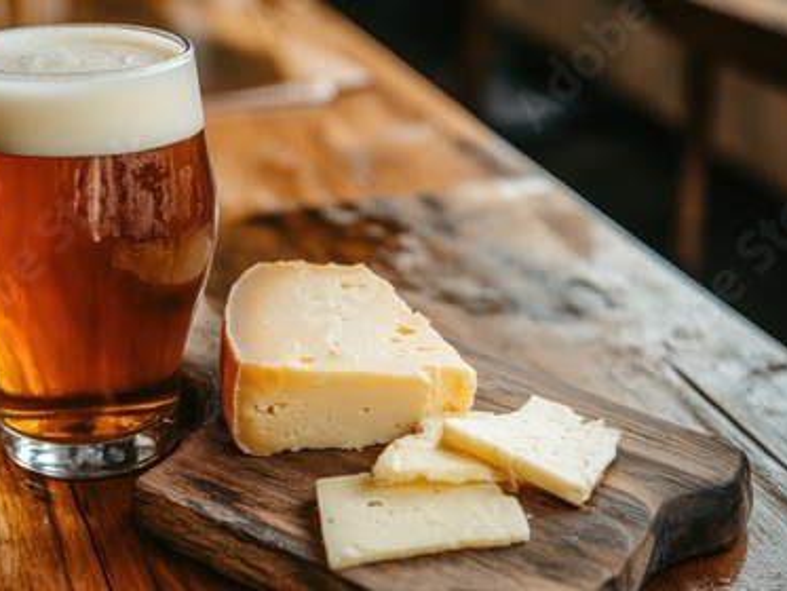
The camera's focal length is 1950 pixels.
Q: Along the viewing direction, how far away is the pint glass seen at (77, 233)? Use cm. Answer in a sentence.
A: The pint glass seen at (77, 233) sits 62.0 centimeters from the camera.
